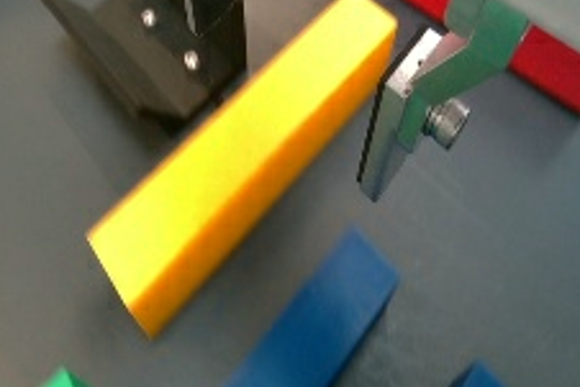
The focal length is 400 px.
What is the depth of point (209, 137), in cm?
21.6
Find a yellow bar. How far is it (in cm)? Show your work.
Location: (160, 244)
Opposite edges: (116, 289), (390, 15)
Apparent span = sqrt((390 - 116)^2 + (289 - 15)^2) = 387 px
True span ≈ 19.7 cm
Distance = focal length * true span / apparent span = 400 * 19.7 / 387 = 20.4 cm
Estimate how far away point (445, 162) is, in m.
0.249
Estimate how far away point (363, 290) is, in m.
0.184
